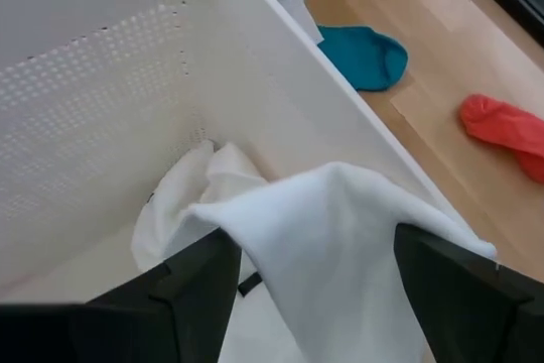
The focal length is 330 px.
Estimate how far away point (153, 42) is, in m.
0.176
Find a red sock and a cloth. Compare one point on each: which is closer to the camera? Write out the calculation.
Red sock: at (500, 124), depth ~ 33.9 cm
Cloth: at (368, 55), depth ~ 38.0 cm
Depths: 33.9 < 38.0
Closer: red sock
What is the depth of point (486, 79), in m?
0.415
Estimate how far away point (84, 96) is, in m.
0.169
